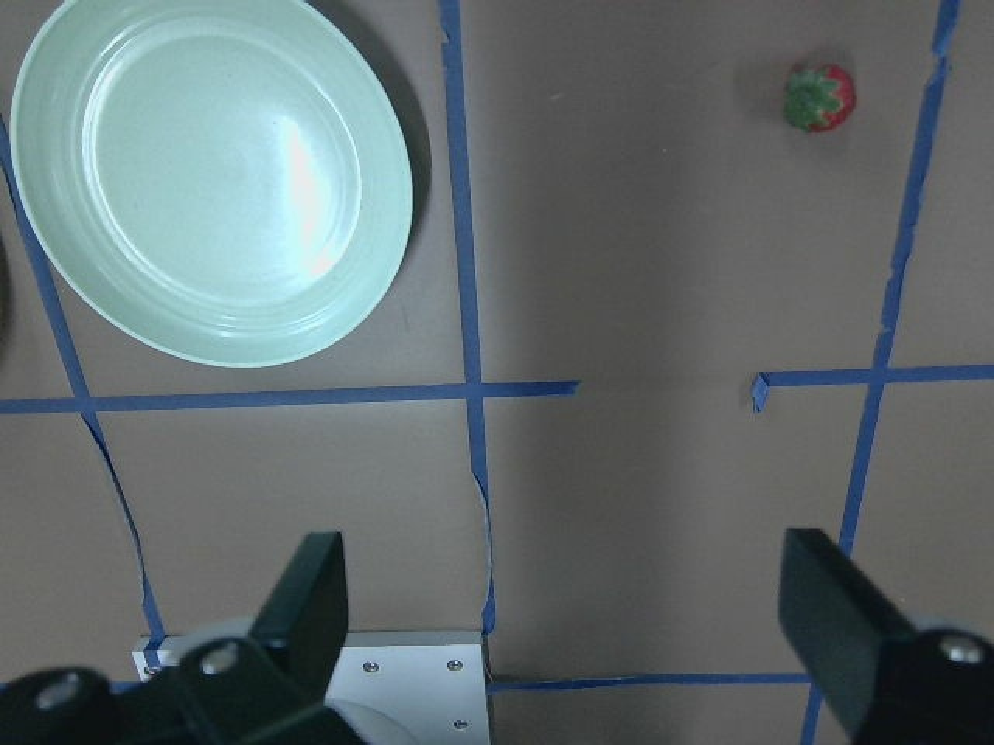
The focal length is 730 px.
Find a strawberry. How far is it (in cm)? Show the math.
Location: (819, 93)
Edge pixels: (820, 67), (820, 131)
Span in the image = 131 - 67 = 64 px
Real span: about 2.9 cm
Distance from the camera = focal length * real span / span in the image = 730 * 2.9 / 64 = 33.1 cm
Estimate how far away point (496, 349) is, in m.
0.42
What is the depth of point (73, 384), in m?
0.44
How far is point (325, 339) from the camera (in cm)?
39.9
